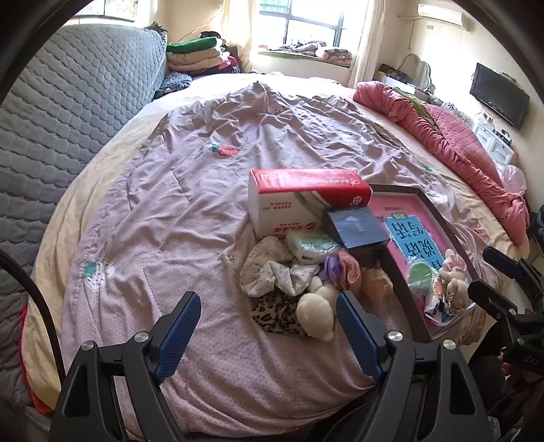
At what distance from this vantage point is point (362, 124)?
2.093 ft

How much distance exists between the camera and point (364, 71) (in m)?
2.070

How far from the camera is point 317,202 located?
0.922 ft

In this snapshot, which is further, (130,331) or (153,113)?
(153,113)

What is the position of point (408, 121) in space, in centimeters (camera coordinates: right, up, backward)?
(73.9, 62.0, -80.6)

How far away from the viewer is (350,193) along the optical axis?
11.26 inches

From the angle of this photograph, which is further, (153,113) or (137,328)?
(153,113)

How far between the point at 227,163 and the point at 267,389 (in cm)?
42.6

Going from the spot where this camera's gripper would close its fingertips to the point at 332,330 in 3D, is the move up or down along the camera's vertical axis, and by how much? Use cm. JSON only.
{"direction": "down", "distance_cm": 6.8}

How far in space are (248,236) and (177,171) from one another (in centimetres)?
22.9

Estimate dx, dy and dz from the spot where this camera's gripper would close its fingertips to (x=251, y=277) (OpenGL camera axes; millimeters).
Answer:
(-22, -12, -113)

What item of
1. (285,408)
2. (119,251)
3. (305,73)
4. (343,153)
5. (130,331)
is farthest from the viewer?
(305,73)

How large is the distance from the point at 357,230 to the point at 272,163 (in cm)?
26.7

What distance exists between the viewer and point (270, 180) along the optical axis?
278 millimetres

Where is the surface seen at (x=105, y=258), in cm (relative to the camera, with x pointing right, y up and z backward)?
(-25.1, -3.1, -24.4)

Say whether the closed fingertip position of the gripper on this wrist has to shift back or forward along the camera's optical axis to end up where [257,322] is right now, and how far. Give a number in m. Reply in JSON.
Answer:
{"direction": "forward", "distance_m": 0.097}

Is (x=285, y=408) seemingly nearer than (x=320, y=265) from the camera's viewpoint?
Yes

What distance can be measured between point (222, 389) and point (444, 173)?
977 mm

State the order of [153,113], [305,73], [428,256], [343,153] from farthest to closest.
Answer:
[305,73] → [153,113] → [343,153] → [428,256]

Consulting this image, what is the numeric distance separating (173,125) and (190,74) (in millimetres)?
1332

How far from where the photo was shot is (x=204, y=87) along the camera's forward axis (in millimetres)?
951

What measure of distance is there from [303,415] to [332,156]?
0.547m

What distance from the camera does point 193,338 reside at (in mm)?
202

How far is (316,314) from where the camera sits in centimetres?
19.5

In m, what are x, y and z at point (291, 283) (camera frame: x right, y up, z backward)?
(0.024, -0.051, -0.229)

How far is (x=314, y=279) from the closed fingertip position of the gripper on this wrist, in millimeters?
111

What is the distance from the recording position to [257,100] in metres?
0.588
